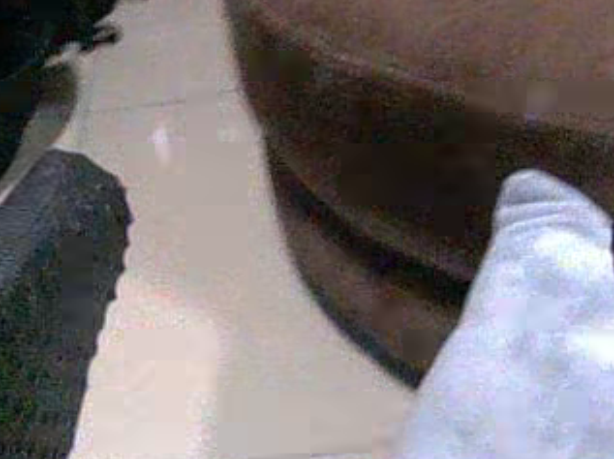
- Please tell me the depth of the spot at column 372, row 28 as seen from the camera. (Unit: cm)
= 47.8
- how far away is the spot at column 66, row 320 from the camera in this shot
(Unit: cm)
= 8.4
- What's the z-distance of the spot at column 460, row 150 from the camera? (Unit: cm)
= 46.7
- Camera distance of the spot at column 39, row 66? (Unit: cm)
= 103.6
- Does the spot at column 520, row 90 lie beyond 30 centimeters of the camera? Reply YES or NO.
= YES
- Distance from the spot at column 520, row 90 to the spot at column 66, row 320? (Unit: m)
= 0.383
